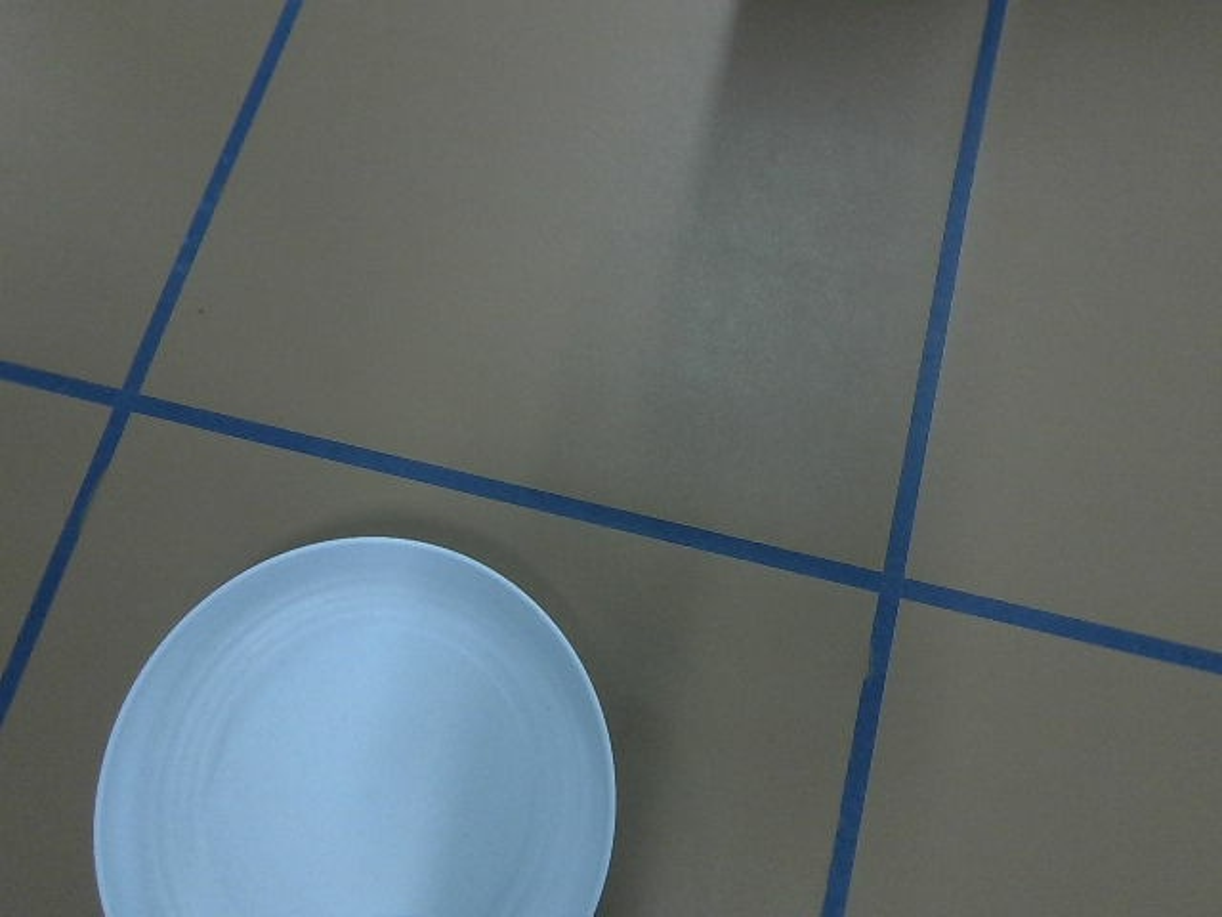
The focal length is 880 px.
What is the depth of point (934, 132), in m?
0.49
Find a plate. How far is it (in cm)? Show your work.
Position in the image: (367, 730)
Opposite edges: (115, 727), (604, 727)
Size in the image = 604 - 115 = 489 px
True size ≈ 22.4 cm
Depth = focal length × true size / size in the image = 880 × 22.4 / 489 = 40.3 cm
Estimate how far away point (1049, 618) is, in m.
0.42
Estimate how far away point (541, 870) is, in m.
0.40
